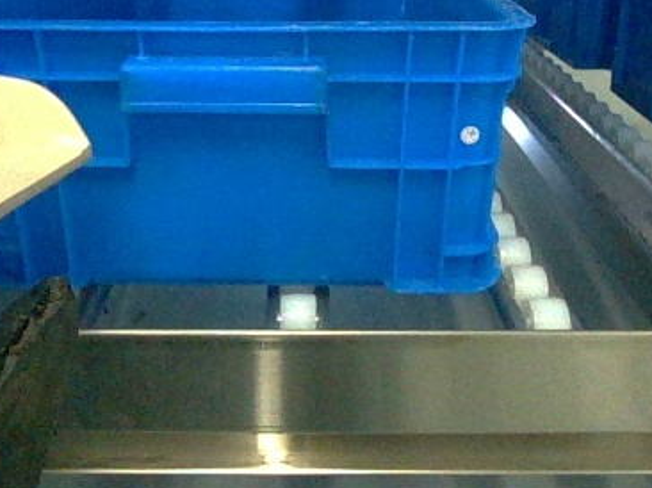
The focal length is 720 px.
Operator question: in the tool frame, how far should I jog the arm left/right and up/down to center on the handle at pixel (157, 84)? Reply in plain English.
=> Shift 8.4 centimeters left and 8.6 centimeters down.
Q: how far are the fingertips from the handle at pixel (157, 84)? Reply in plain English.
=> It's 27.6 centimeters.
